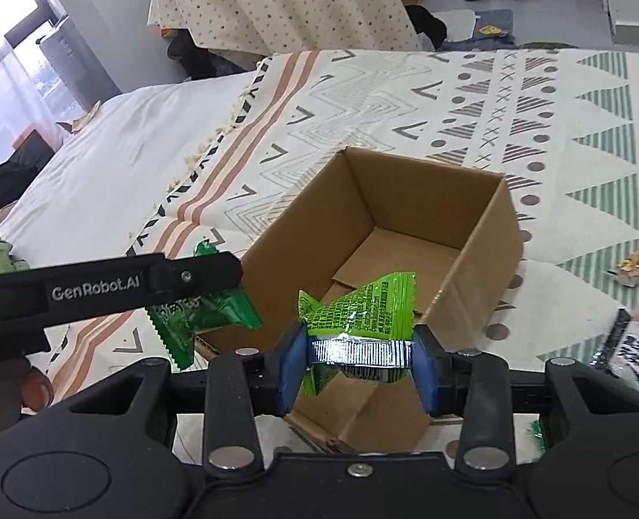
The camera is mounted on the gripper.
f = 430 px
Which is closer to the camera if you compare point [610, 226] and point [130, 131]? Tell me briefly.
Between point [610, 226] and point [130, 131], the one closer to the camera is point [610, 226].

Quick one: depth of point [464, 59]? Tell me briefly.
From where the picture was taken, point [464, 59] is about 0.548 meters away.

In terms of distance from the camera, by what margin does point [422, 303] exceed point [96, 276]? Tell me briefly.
The extra depth of point [422, 303] over point [96, 276] is 0.212 meters.

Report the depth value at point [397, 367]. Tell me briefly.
Point [397, 367] is at a depth of 0.123 meters.

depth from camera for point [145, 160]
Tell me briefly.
Point [145, 160] is at a depth of 0.775 meters.

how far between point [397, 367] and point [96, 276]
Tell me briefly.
The direct distance between point [397, 367] and point [96, 276] works out to 0.096 meters.

